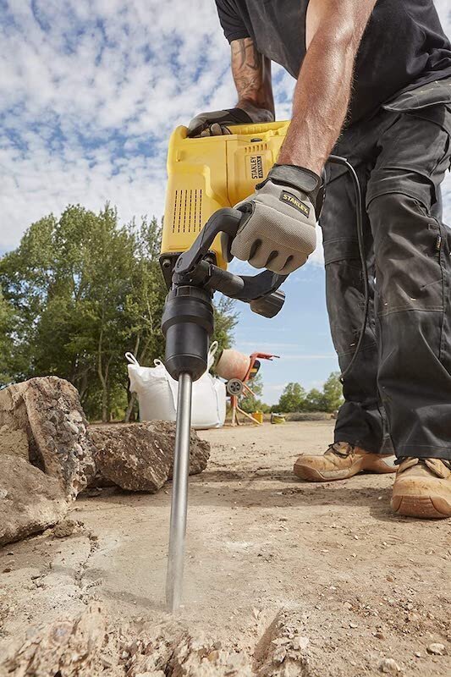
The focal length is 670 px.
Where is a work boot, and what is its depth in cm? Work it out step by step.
Position in the image: (342, 463)
Edge pixels: (294, 468), (394, 459)
Apparent span = √((394 - 294)² + (468 - 459)²) = 100 px
Real span ≈ 25.3 cm
Depth = focal length × real span / apparent span = 670 × 25.3 / 100 = 169.5 cm
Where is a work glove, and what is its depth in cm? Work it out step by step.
Position in the image: (277, 221)
Edge pixels: (254, 266), (307, 169)
Apparent span = √((307 - 254)² + (266 - 169)²) = 111 px
Real span ≈ 17.4 cm
Depth = focal length × real span / apparent span = 670 × 17.4 / 111 = 105.0 cm
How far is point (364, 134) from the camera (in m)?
1.60
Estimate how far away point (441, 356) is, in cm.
137.7
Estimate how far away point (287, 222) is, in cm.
102.8
